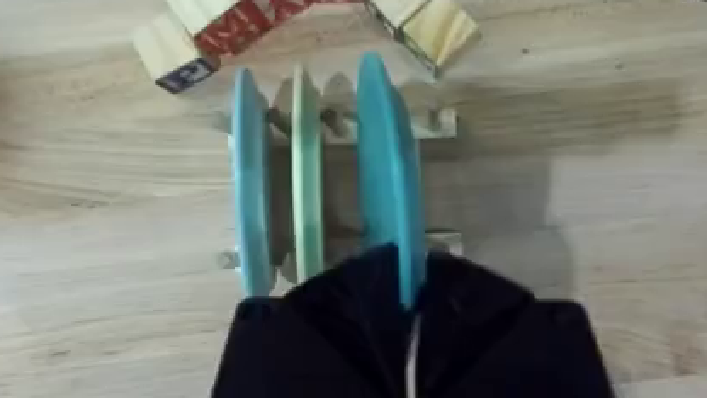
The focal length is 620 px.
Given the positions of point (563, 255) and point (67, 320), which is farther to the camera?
point (67, 320)

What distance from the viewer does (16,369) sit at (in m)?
0.375

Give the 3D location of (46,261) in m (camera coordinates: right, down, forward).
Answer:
(-0.177, 0.036, 0.376)

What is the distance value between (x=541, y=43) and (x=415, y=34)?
7.7cm

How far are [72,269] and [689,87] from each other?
36.7cm

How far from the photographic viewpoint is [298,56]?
364 millimetres

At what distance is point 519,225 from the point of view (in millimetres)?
345

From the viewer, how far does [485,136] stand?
13.75 inches

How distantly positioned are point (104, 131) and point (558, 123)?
0.261 metres

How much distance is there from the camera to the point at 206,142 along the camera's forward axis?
368mm

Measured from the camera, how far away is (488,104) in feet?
1.147

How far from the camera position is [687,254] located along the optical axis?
13.11 inches

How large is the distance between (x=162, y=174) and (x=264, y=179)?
0.443 feet

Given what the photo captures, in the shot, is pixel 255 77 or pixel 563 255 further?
pixel 255 77

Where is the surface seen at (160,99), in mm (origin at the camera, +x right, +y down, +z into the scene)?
(-111, -57, 372)

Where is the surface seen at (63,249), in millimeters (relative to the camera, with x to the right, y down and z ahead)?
(-167, 29, 375)

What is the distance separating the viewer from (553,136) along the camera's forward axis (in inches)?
13.57

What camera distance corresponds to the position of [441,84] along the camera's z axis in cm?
35.4

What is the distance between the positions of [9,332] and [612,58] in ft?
1.249

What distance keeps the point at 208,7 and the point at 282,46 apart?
0.210 ft

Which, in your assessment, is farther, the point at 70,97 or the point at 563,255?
the point at 70,97
